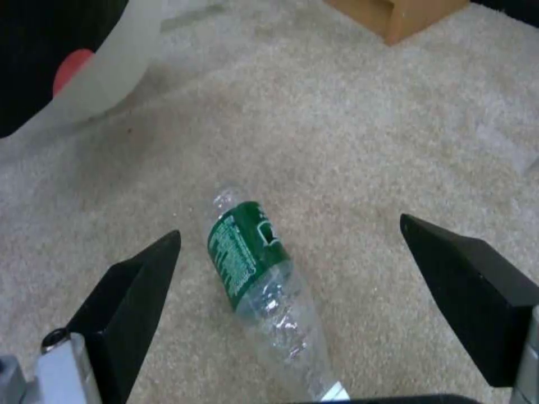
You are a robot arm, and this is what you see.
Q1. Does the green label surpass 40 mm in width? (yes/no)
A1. Yes.

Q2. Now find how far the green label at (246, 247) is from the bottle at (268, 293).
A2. 33 mm.

